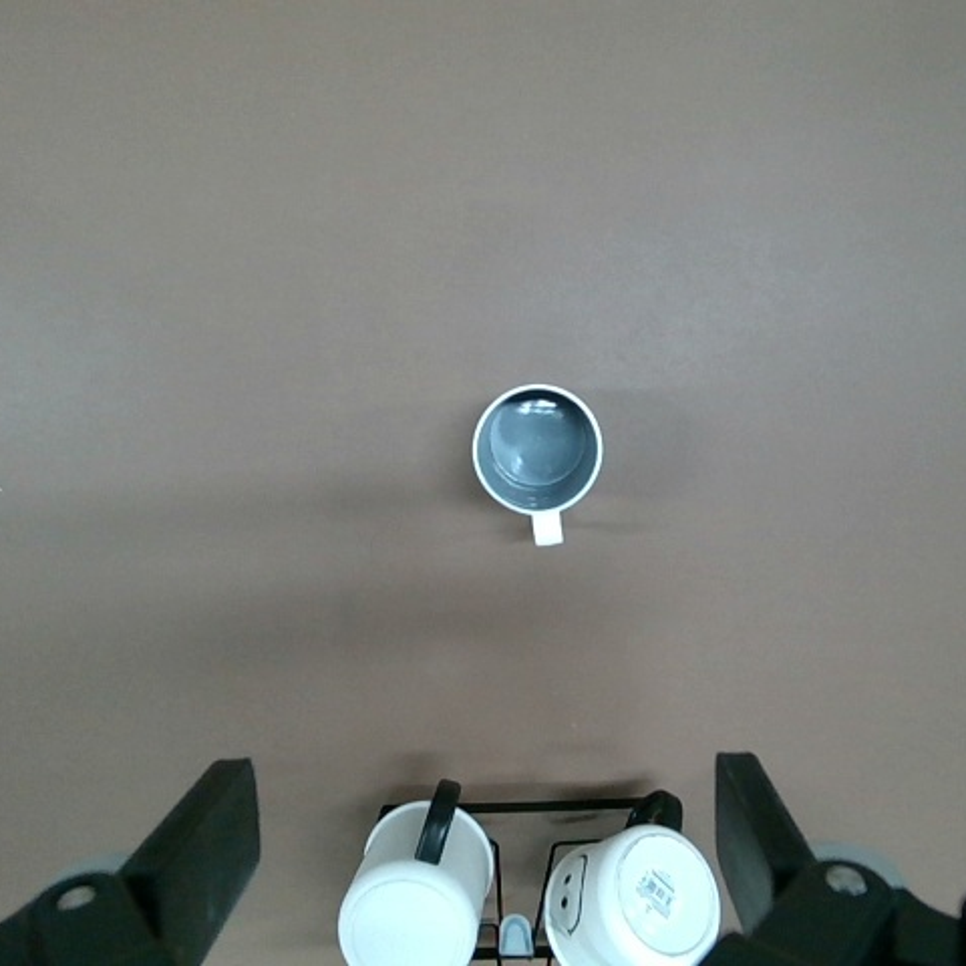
Determine the displacement, expressed in the gripper frame, that brings the fingertips to the cup at (415, 900). [inches] left: 2.4 inches, down: 8.9 inches and forward: 11.1 inches
